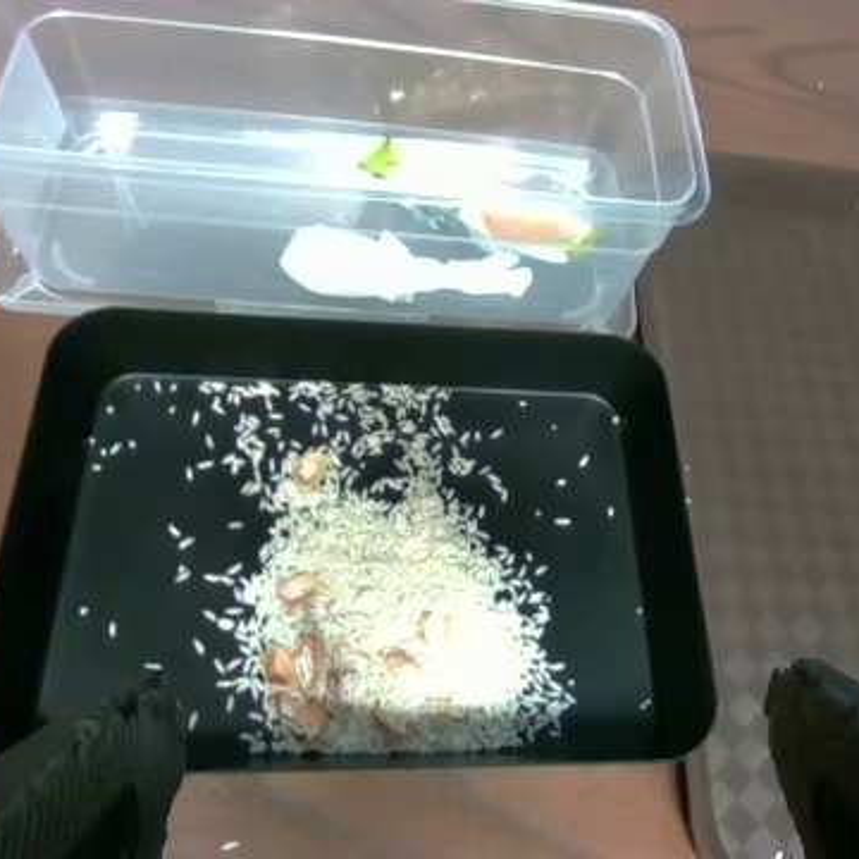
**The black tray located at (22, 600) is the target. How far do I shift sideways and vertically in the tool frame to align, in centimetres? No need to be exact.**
Shift 17 centimetres left and 11 centimetres down.

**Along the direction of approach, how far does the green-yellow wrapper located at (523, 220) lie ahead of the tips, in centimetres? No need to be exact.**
26 centimetres or so.

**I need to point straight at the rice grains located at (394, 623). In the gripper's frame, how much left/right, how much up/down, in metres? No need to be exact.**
Go 0.03 metres left and 0.14 metres down.

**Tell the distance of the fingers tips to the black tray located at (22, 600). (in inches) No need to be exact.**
10 inches away.

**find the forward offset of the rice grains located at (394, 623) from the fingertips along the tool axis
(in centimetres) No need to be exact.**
Looks like 18 centimetres.

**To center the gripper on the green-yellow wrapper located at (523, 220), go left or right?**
I'm going with right.

